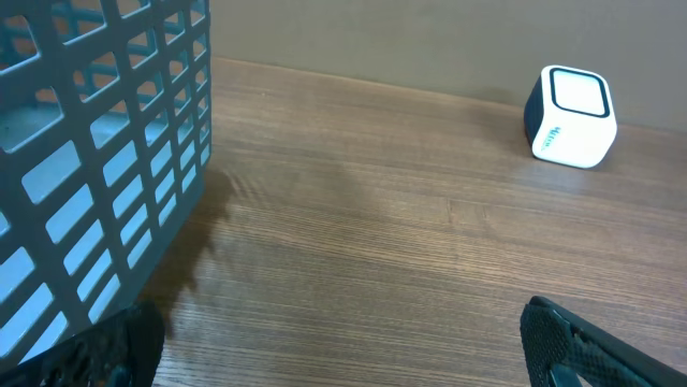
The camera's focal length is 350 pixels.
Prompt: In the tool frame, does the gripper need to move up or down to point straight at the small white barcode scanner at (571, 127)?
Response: Go down.

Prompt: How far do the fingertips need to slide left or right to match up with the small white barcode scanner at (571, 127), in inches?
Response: Estimate: 11.0 inches to the right.

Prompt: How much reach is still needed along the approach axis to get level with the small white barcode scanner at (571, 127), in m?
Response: Estimated 0.347 metres.

